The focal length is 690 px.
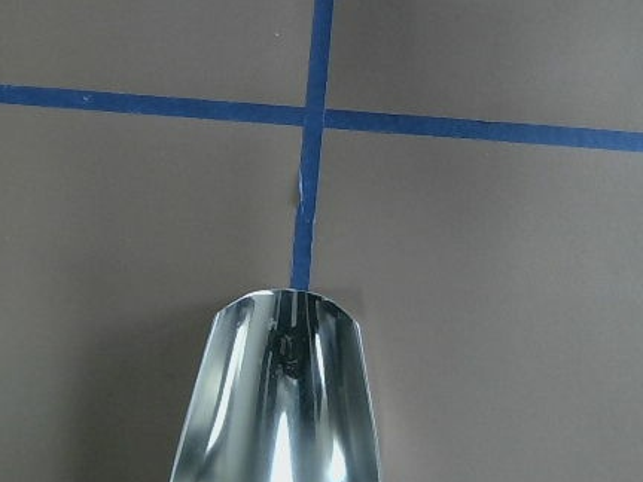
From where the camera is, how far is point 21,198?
1.183ft

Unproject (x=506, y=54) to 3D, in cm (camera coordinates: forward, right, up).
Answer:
(35.2, 9.6, 9.6)

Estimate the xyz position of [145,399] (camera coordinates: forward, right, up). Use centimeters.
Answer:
(35.7, -9.1, -8.2)

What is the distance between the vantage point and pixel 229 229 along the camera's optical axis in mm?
356

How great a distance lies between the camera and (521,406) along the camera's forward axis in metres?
0.350

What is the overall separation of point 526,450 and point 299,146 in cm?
19.4

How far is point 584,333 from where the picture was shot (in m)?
0.349

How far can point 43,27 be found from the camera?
0.361 meters

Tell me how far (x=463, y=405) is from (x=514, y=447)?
0.109 ft

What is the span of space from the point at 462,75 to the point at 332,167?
0.082 m

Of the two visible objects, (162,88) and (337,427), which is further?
(162,88)

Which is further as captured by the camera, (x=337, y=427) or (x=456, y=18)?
(x=456, y=18)

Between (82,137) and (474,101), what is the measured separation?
204 mm

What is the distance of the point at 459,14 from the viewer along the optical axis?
35.4cm

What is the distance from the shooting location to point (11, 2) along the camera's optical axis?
1.188ft

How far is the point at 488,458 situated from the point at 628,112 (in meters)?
0.192

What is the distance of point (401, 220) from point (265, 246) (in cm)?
7.1

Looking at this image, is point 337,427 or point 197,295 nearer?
point 337,427

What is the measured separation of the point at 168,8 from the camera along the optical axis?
1.178 feet

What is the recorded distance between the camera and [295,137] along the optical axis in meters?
0.356

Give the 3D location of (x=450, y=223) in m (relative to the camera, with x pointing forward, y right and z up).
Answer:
(0.352, 0.066, 0.009)
